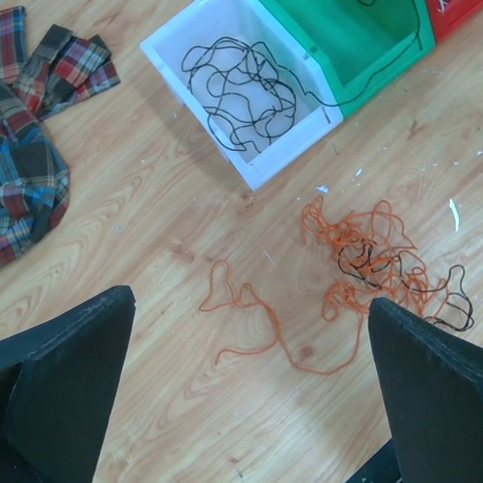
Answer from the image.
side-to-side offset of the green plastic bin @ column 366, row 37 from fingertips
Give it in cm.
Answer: From here, 12.3 cm right.
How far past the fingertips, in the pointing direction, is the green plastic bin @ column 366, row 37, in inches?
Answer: About 16.2 in along the axis.
